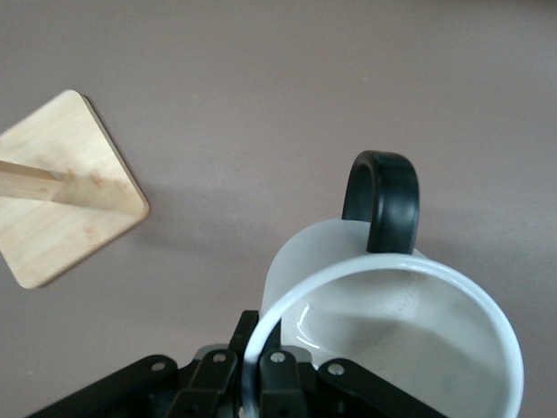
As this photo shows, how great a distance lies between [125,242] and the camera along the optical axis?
1.211 ft

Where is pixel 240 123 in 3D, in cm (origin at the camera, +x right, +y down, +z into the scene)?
(-3.9, -8.9, 36.4)

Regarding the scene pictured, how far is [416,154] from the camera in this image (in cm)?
34.5

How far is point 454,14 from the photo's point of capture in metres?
0.349

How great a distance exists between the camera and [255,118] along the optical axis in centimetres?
36.3

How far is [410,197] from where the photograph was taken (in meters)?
0.112

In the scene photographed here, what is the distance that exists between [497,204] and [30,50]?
20.61 inches

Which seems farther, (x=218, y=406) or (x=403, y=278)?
(x=403, y=278)

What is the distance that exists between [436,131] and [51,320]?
1.466 feet

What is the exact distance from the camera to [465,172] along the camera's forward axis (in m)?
0.339

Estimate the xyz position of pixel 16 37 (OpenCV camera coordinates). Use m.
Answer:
(-0.294, -0.193, 0.395)

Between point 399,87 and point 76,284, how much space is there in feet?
1.295

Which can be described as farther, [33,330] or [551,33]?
[33,330]

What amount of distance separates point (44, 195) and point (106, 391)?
32.7 centimetres

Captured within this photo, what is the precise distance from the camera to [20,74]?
392 mm

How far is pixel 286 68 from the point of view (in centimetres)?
36.2

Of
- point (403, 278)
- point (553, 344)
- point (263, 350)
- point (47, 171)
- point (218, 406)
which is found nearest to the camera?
point (218, 406)

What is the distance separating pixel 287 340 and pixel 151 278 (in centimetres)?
21.8

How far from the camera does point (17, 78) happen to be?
0.392m

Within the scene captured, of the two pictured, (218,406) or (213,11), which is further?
(213,11)

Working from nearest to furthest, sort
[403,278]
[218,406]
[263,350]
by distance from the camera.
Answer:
[218,406] → [263,350] → [403,278]

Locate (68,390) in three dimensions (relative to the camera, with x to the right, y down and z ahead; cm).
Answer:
(-22.2, 19.2, 36.6)

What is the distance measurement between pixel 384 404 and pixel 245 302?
270 millimetres
